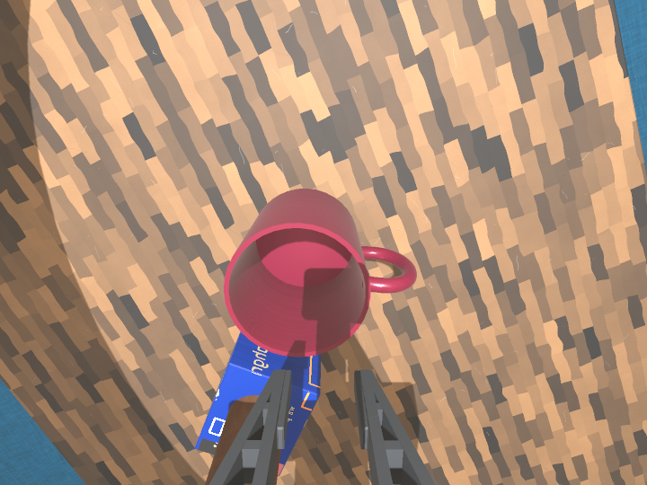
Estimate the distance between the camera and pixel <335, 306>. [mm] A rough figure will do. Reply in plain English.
The z-distance from the camera to pixel <335, 306> is 295 millimeters.
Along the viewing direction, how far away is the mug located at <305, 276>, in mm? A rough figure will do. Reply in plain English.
The camera sees the mug located at <305, 276> at a depth of 345 millimeters.
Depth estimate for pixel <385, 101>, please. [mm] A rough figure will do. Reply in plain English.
Pixel <385, 101> lies at roughly 304 millimeters from the camera.
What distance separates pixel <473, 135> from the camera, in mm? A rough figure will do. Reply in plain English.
The range from the camera to pixel <473, 135> is 312 millimeters.
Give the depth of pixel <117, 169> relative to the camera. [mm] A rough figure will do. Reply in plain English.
The image puts pixel <117, 169> at a depth of 321 millimeters.
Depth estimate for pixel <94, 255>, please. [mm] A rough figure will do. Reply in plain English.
Relative to the camera, pixel <94, 255> sits at a depth of 344 millimeters.
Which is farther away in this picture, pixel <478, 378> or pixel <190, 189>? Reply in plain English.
Ranking pixel <478, 378> and pixel <190, 189> by depth, the farther comes out as pixel <478, 378>.
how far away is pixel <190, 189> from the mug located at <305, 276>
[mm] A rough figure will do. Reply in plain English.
Measured in 3D, the distance from the mug located at <305, 276> to pixel <190, 189> is 118 millimeters.
